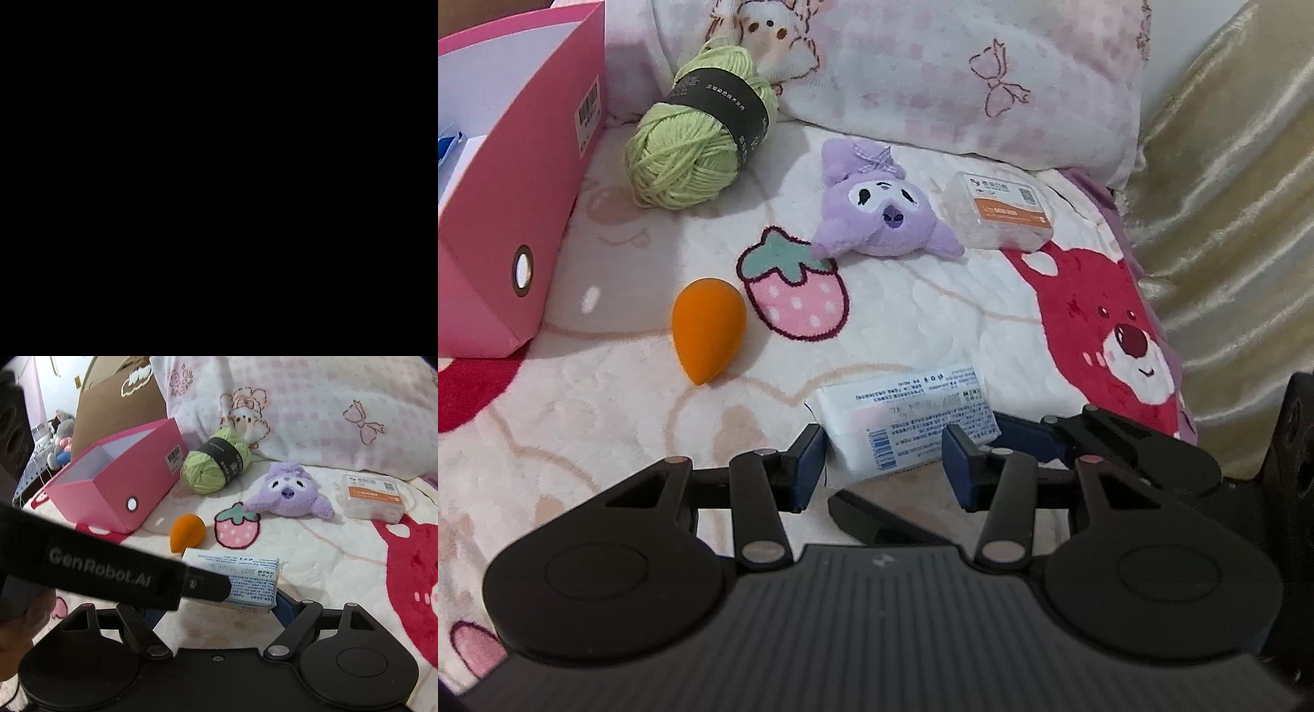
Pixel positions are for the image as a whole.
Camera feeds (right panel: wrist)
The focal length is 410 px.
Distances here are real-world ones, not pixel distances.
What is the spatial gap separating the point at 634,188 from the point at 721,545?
0.210 m

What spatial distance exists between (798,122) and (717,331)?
0.213 metres

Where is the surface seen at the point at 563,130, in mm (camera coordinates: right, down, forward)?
(-180, -118, 157)

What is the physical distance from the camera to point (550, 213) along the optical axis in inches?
6.51

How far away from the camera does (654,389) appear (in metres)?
0.184

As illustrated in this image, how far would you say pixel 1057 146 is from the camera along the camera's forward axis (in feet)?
1.220

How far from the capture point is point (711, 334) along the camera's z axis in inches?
7.24

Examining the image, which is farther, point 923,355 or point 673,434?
point 923,355

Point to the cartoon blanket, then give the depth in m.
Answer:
[602, 417], 0.166 m

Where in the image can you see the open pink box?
(521,192)

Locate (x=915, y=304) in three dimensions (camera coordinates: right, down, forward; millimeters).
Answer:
(23, -22, 268)

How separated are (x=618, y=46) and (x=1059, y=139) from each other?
414 mm

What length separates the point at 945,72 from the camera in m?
0.297

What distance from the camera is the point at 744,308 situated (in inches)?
8.08

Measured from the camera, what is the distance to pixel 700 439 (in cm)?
18.2

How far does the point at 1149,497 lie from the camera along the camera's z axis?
0.223ft

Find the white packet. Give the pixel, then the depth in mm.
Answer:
(910, 422), 157 mm

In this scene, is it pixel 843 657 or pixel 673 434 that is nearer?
pixel 843 657

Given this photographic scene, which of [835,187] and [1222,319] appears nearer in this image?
[835,187]

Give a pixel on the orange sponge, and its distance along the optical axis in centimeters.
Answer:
[709, 329], 18.3 centimeters

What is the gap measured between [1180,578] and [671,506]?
93mm
